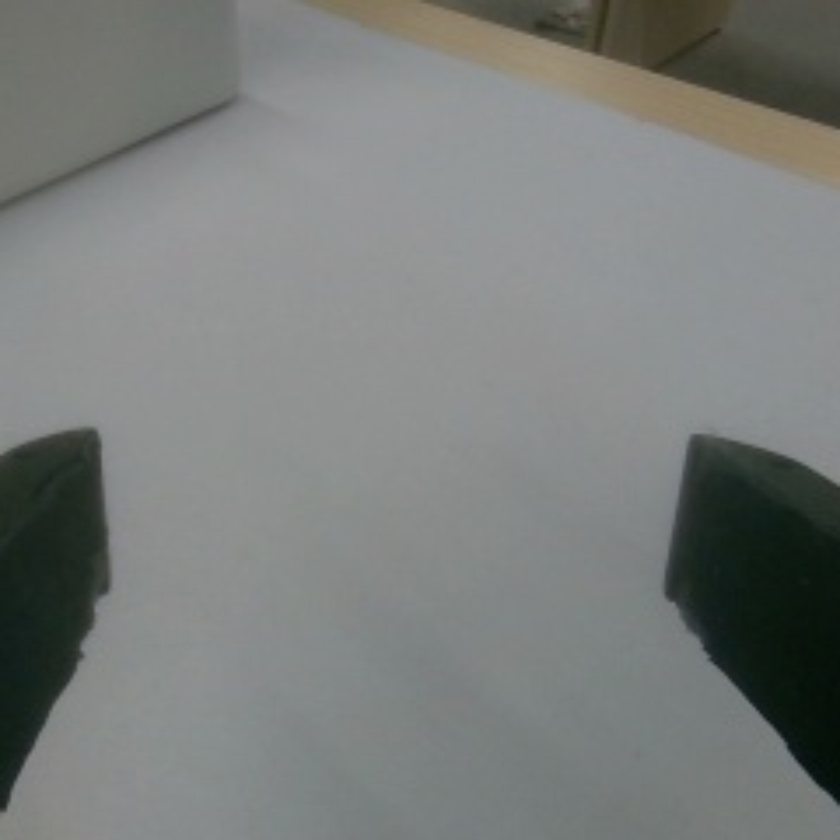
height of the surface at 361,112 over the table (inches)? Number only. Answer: 0.0
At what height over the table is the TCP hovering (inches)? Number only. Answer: 4.2
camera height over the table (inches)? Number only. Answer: 7.7
